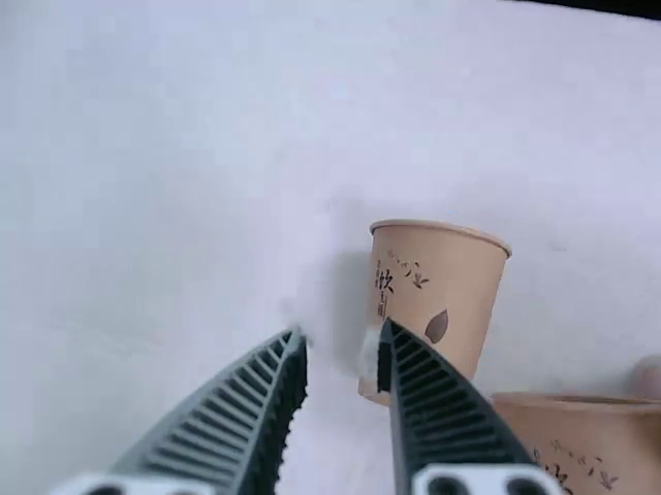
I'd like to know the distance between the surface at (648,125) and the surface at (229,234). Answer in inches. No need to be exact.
10 in
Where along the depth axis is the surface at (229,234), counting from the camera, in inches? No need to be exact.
12 in
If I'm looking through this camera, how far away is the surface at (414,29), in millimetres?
307 mm
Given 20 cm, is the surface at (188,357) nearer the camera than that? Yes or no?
no
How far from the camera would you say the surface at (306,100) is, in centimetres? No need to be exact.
31 cm
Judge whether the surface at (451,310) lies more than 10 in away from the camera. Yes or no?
no
